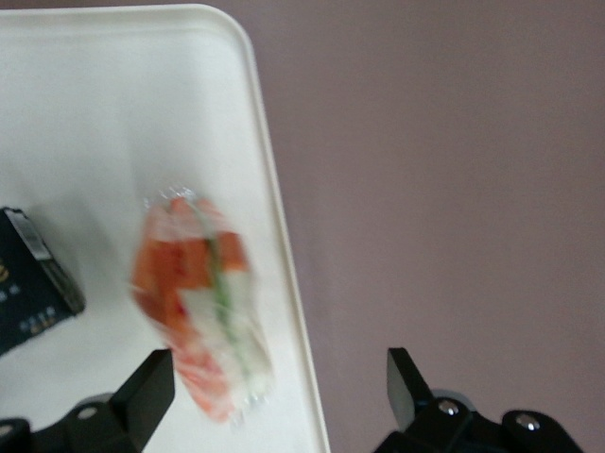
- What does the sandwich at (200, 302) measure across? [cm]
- 6.7 cm or so.
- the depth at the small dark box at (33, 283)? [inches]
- Around 7.8 in.
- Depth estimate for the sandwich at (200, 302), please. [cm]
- I'd say 22.1 cm.
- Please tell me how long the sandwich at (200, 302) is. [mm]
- close to 154 mm
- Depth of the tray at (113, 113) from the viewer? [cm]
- Looks like 23.8 cm.
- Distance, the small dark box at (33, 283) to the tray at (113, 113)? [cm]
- They're about 11.6 cm apart.
